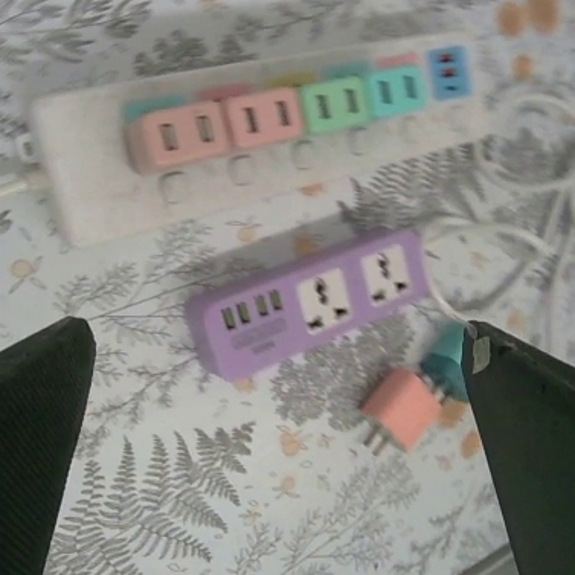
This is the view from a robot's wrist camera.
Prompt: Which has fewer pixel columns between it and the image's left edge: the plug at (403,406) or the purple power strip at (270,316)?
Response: the purple power strip

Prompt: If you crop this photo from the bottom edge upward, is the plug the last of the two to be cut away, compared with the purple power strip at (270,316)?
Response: no

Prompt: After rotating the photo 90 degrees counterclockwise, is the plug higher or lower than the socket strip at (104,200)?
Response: higher

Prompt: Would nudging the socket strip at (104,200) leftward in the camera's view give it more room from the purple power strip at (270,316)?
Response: yes

